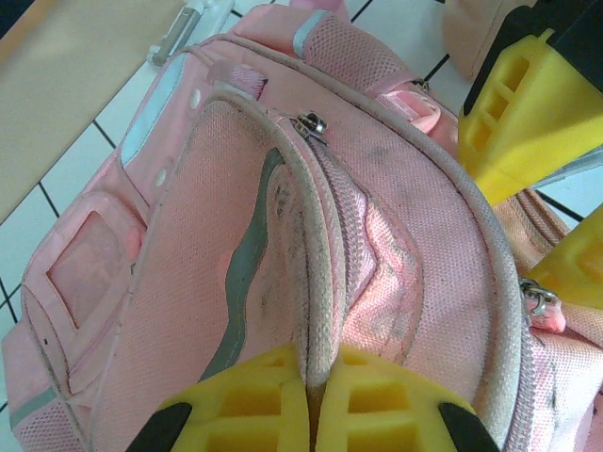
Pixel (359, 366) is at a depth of 7 cm.
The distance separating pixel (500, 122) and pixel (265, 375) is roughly 11 cm.
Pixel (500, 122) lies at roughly 12 cm from the camera.
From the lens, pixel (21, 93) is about 38 cm away.
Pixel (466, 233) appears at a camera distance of 10 cm.
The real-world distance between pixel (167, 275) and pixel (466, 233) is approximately 12 cm.
